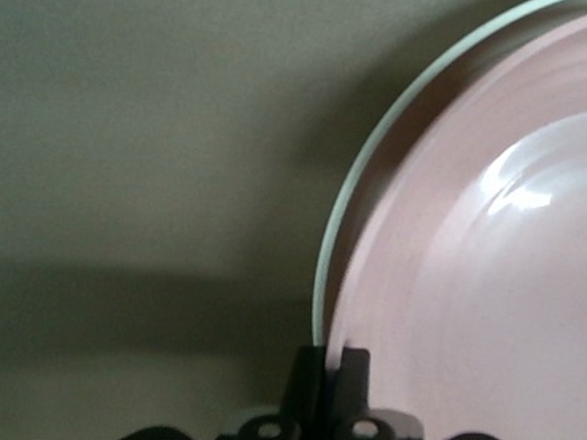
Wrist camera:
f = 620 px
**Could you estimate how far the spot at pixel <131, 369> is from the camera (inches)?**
The spot at pixel <131, 369> sits about 7.9 inches away.

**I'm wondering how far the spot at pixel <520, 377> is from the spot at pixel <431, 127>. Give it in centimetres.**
About 9.5 centimetres, straight-line.

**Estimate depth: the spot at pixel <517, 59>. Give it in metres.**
The camera is 0.148 metres from the spot at pixel <517, 59>.

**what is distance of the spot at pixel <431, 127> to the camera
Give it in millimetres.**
Maybe 153 millimetres.

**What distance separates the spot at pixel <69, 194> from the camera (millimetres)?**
181 millimetres from the camera.

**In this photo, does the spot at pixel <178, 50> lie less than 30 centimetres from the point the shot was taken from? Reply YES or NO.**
YES

